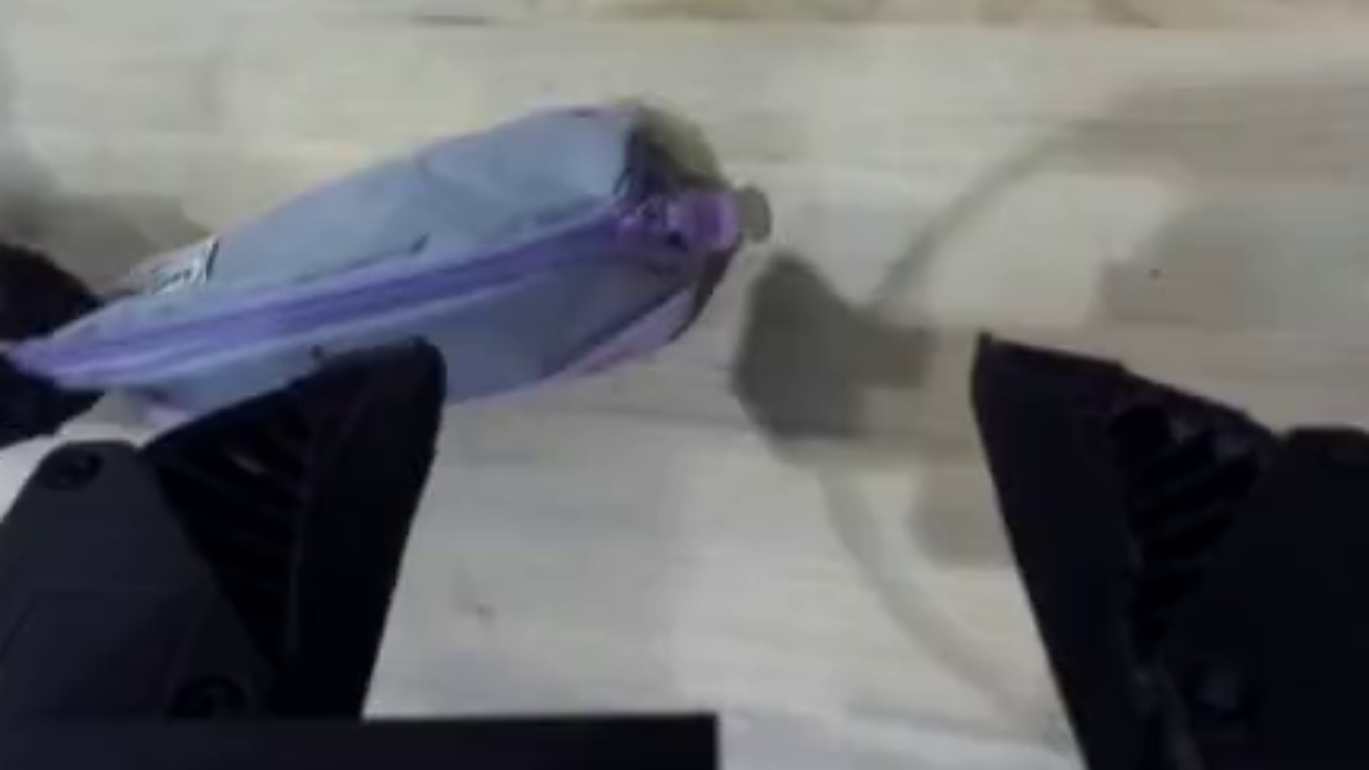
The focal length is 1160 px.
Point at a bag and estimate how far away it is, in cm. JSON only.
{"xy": [530, 245], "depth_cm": 32.0}
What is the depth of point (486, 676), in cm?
41.7
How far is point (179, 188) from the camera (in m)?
0.441
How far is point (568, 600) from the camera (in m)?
0.406
